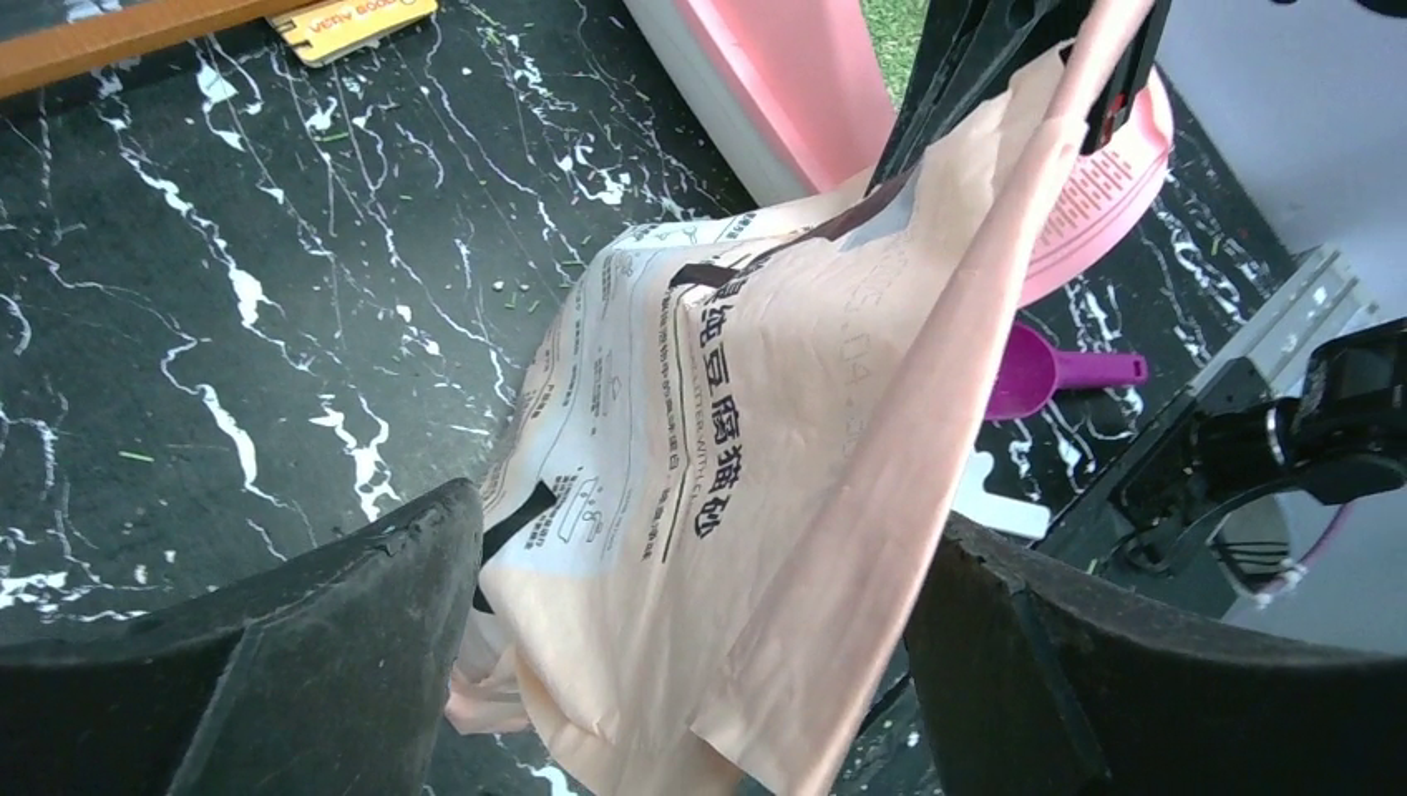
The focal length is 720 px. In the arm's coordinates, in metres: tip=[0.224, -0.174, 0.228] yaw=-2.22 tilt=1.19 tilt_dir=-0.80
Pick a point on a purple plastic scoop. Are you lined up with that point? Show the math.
Purple plastic scoop: pixel (1037, 372)
Where the gripper would land, going straight down: (523, 559)
Gap right in the picture ≈ 0.295 m
Gap up in the picture ≈ 0.116 m
Picture right, in the arm's axes = (cos(yaw), sin(yaw)) = (cos(-2.22), sin(-2.22)) = (-0.605, -0.797)
Picture up, in the arm's axes = (-sin(yaw), cos(yaw)) = (0.797, -0.605)
Move = gap right × picture right + gap up × picture up = 0.295 × (-0.605, -0.797) + 0.116 × (0.797, -0.605) = (-0.086, -0.305) m
Target = tip + move = (0.224, -0.174) + (-0.086, -0.305) = (0.138, -0.479) m
Length of the move = √((-0.086)² + (-0.305)²) = 0.317 m
Lined up (within 0.02 m)? 0.317 ≥ 0.02, so no
